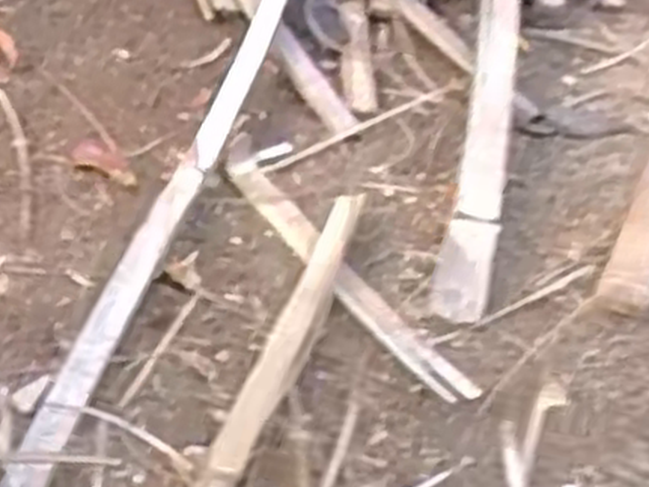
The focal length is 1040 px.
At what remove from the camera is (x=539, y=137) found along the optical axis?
1.074m

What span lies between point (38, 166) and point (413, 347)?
14.46 inches

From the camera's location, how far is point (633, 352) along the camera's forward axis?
33.16 inches

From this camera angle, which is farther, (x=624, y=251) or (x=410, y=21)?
(x=410, y=21)

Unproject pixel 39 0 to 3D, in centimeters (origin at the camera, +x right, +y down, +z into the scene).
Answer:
(-31.6, -27.0, 112.9)

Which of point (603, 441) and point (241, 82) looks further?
point (241, 82)

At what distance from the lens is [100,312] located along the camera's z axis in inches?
30.09

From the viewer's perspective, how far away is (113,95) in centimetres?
100.7

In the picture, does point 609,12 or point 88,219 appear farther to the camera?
point 609,12

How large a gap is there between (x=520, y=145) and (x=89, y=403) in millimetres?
549

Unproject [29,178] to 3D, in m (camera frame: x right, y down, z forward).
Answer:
(-0.257, -0.056, 0.886)

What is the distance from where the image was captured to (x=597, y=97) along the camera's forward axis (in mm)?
1131

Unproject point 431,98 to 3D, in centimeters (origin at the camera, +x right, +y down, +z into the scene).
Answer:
(10.9, -14.8, 107.9)

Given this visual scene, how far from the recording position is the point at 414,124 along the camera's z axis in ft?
3.450

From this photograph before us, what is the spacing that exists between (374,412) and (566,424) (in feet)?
0.460

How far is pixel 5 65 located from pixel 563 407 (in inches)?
24.44

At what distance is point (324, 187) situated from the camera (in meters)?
0.951

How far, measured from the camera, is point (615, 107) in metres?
1.121

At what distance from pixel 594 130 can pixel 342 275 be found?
1.256 feet

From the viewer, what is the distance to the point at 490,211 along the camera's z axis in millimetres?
904

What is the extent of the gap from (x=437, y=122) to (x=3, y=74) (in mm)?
434

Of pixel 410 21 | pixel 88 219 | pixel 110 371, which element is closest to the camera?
pixel 110 371

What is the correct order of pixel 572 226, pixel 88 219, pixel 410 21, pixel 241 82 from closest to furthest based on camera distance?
pixel 88 219, pixel 572 226, pixel 241 82, pixel 410 21
